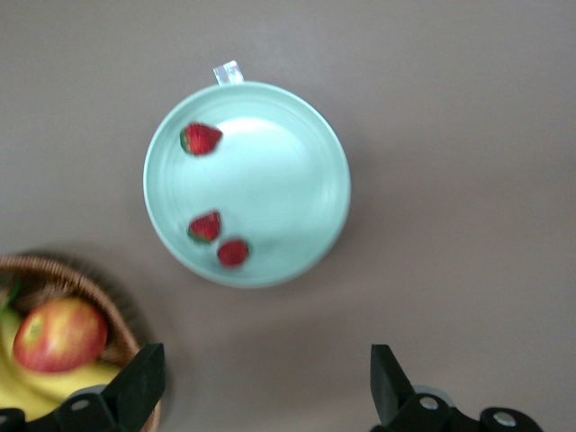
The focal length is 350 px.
Does a 5 cm opening suffice to grasp the small red strawberry at (199, 137) across its width? Write 1 for yes and 0 for no. -> 1
Does a 30 cm opening suffice to grasp the pale mint-green plate across its width? Write 1 for yes and 0 for no. -> 1
Does a 1.5 cm opening suffice to grasp the rounder strawberry at (232, 252) across its width? Write 1 for yes and 0 for no. -> 0
Find the real distance, not the image one, between the rounder strawberry at (232, 252) and the small red strawberry at (199, 137). -> About 11.7 cm
